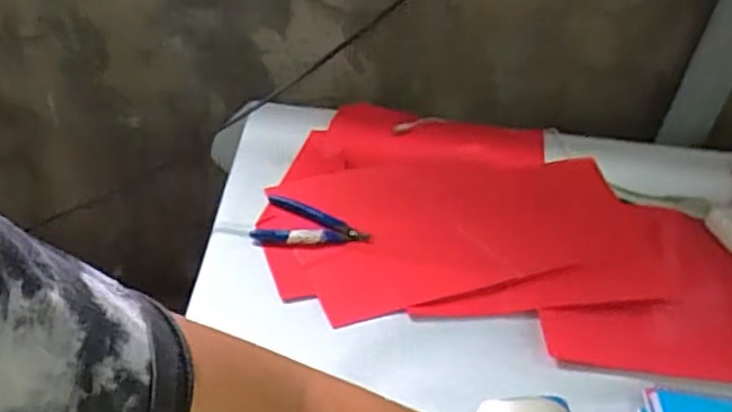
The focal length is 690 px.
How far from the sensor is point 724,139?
39.52 inches

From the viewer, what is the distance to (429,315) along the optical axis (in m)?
0.66

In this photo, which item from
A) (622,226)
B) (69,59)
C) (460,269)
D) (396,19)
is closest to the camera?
(460,269)

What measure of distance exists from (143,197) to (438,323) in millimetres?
675

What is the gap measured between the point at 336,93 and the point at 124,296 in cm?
85.0

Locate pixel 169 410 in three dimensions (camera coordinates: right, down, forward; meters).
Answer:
(-0.070, 0.073, 0.239)

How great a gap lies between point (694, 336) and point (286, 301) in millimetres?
390

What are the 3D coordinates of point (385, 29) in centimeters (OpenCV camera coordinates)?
(2.5, -23.9, 94.4)

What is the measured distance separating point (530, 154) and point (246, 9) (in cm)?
44.6

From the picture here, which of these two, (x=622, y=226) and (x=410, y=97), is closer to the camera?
(x=622, y=226)

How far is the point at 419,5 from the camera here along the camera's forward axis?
0.89m

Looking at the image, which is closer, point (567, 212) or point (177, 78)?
point (567, 212)

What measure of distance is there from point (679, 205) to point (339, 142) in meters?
0.41

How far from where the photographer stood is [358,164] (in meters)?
0.81

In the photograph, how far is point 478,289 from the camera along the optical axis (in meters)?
0.69

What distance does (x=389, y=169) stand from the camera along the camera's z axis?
0.82 metres

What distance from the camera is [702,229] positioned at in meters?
0.80

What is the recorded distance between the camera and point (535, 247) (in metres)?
0.73

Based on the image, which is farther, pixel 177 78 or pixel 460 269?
pixel 177 78

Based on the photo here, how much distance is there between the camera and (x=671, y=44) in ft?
3.17

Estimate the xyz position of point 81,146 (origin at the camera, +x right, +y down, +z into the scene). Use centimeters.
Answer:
(-47.0, -9.8, 110.0)

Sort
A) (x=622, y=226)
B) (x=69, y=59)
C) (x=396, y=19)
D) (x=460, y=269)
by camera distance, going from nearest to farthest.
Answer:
(x=460, y=269) → (x=622, y=226) → (x=396, y=19) → (x=69, y=59)

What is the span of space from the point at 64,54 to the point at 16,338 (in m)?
0.92
